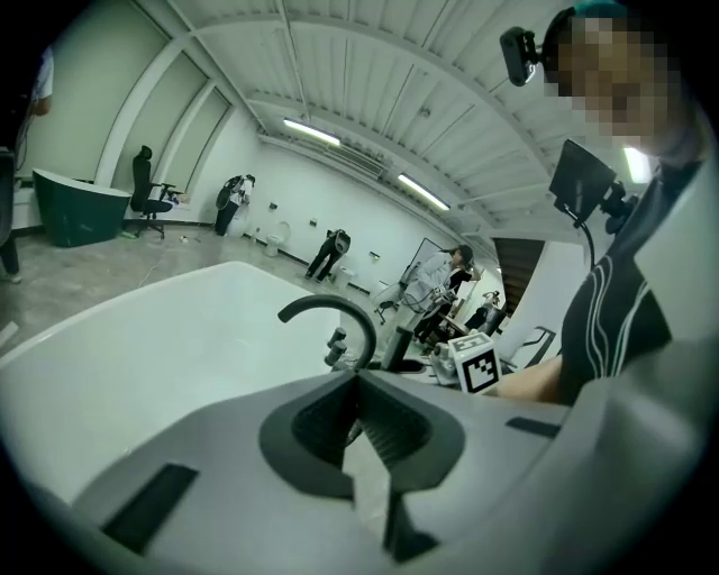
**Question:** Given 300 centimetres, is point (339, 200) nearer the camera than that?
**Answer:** no

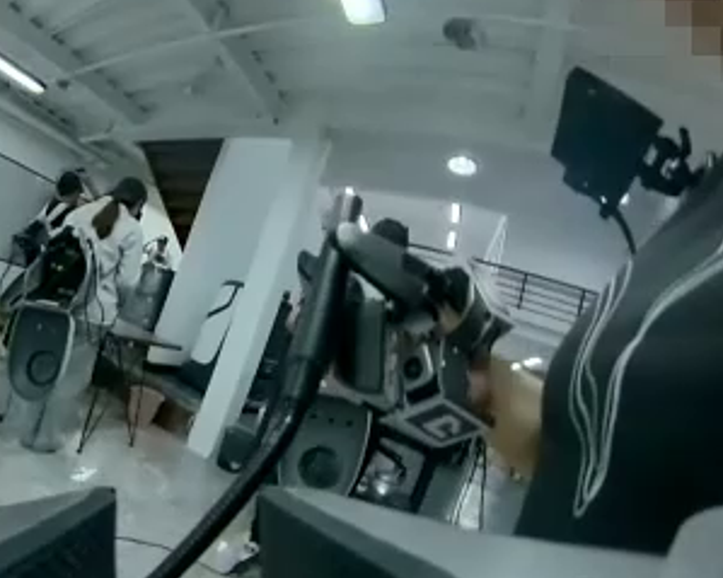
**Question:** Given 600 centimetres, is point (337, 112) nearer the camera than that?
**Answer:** yes

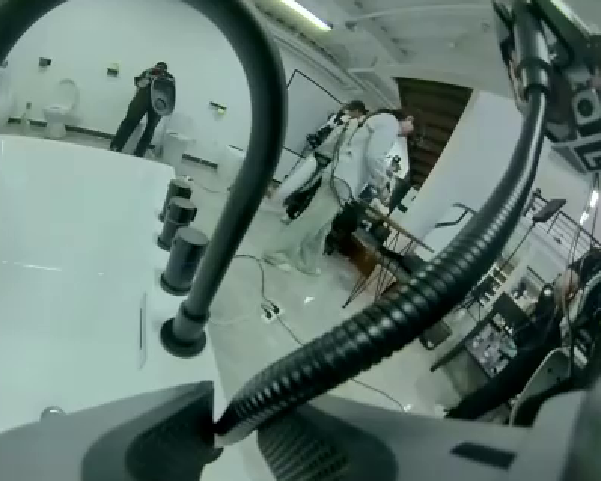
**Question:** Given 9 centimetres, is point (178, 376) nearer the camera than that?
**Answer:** no

